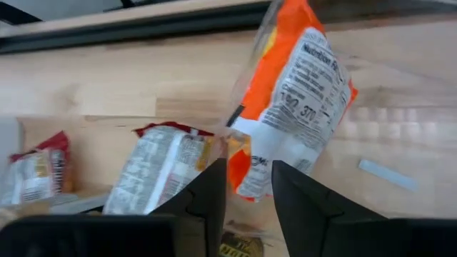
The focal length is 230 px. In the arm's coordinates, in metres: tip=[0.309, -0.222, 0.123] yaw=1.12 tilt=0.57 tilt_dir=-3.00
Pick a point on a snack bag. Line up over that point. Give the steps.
Snack bag: pixel (300, 95)
Going straight down, the gripper lands at: (256, 168)
Error right in the picture ~ 0.023 m
Error up in the picture ~ 0.037 m
Picture right, in the arm's axes = (cos(yaw), sin(yaw)) = (cos(1.12), sin(1.12)) = (0.436, 0.900)
Picture up, in the arm's axes = (-sin(yaw), cos(yaw)) = (-0.900, 0.436)
Move = error right * picture right + error up * picture up = 0.023 * (0.436, 0.900) + 0.037 * (-0.900, 0.436) = (-0.023, 0.037) m
Target = tip + move = (0.309, -0.222) + (-0.023, 0.037) = (0.286, -0.185) m
Distance to move = sqrt((-0.023)**2 + 0.037**2) = 0.044 m
Lined up already (within 0.02 m)? 0.044 >= 0.02, so no
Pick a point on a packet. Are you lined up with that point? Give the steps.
Packet: pixel (37, 178)
Going straight down, the gripper lands at: (256, 168)
Error right in the picture ~ -0.292 m
Error up in the picture ~ -0.024 m
Picture right, in the arm's axes = (cos(yaw), sin(yaw)) = (cos(1.12), sin(1.12)) = (0.436, 0.900)
Picture up, in the arm's axes = (-sin(yaw), cos(yaw)) = (-0.900, 0.436)
Move = error right * picture right + error up * picture up = -0.292 * (0.436, 0.900) + (-0.024) * (-0.900, 0.436) = (-0.106, -0.273) m
Target = tip + move = (0.309, -0.222) + (-0.106, -0.273) = (0.203, -0.495) m
Distance to move = sqrt((-0.106)**2 + (-0.273)**2) = 0.293 m
Lined up (within 0.02 m)? 0.293 >= 0.02, so no
